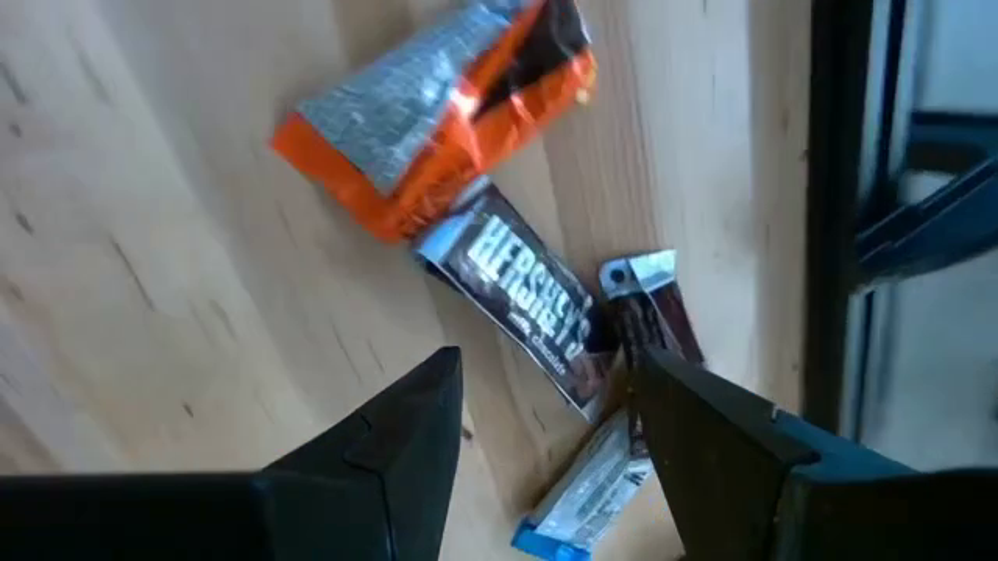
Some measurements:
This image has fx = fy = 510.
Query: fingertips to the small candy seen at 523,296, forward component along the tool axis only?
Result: That'd be 1.4 in.
